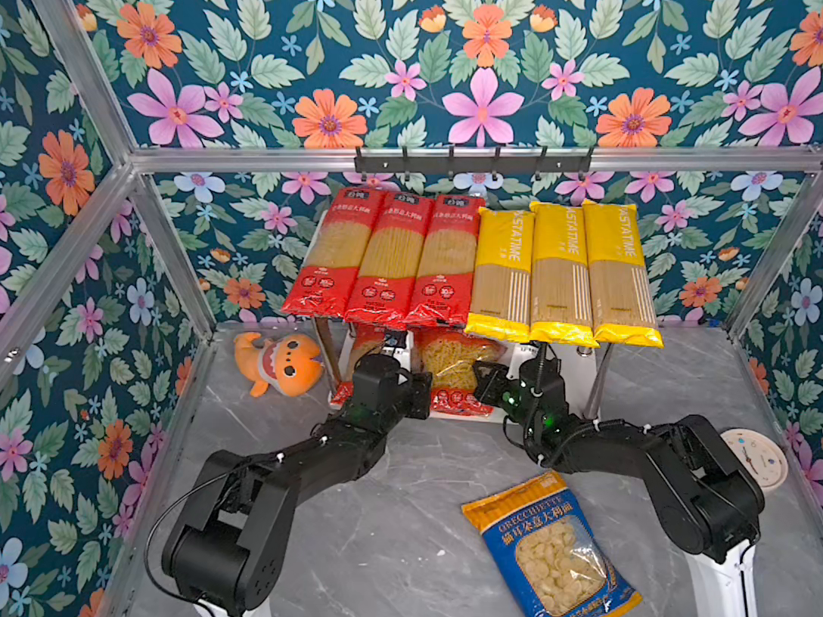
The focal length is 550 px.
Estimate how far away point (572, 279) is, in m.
0.771
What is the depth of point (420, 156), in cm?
94.0
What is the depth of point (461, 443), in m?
1.045
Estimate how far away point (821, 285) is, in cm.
100.1
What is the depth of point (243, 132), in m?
0.925
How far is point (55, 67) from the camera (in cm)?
80.6
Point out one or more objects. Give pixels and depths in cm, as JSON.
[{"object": "yellow spaghetti box hidden", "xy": [623, 314], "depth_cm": 72.4}, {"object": "yellow spaghetti box back", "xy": [500, 307], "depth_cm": 74.1}, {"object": "yellow spaghetti box front", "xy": [560, 283], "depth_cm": 76.6}, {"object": "black hook rail", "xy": [451, 162], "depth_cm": 93.4}, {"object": "orange plush toy", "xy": [291, 364], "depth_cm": 105.1}]
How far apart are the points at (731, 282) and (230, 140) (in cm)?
102.6
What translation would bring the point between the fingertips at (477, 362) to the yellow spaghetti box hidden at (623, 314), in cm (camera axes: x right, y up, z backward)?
17.4, 5.6, 28.2
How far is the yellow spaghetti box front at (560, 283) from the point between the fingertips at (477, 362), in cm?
27.9
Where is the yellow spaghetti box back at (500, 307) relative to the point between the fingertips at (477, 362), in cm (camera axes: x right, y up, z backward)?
1.4, 6.7, 26.4
